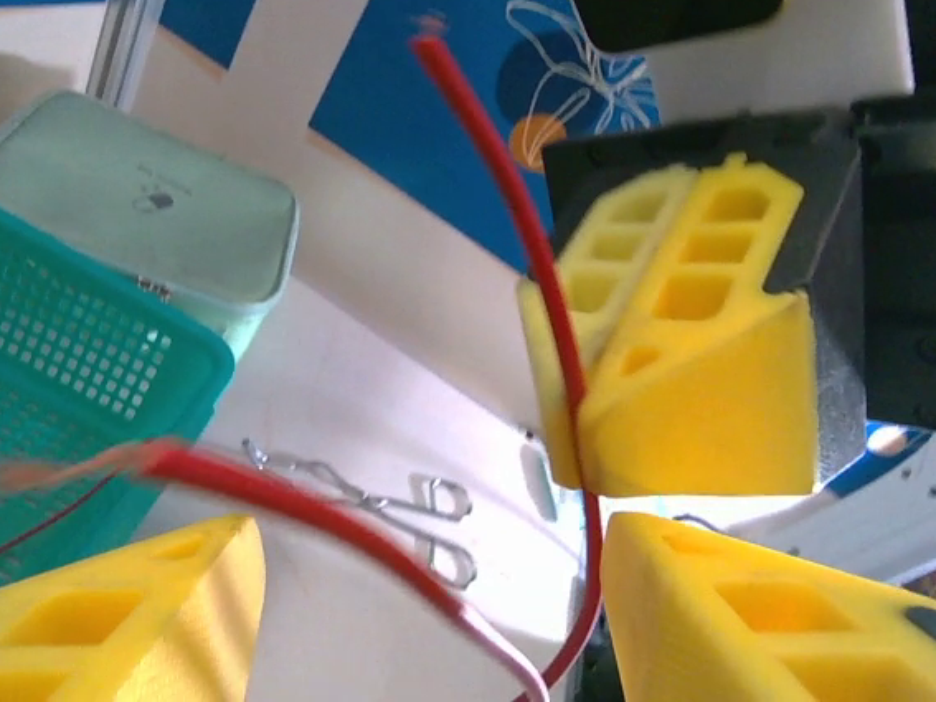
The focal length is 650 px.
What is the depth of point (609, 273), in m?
0.115
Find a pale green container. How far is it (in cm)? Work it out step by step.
Location: (192, 223)
Edge pixels: (16, 115), (282, 285)
Size in the image = sqrt((282 - 16)^2 + (285 - 115)^2) = 316 px
Real size ≈ 26.6 cm
Depth = focal length * real size / size in the image = 650 * 26.6 / 316 = 54.7 cm
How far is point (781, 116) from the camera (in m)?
0.132
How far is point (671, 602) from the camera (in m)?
0.070
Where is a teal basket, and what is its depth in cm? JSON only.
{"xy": [70, 364], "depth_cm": 46.8}
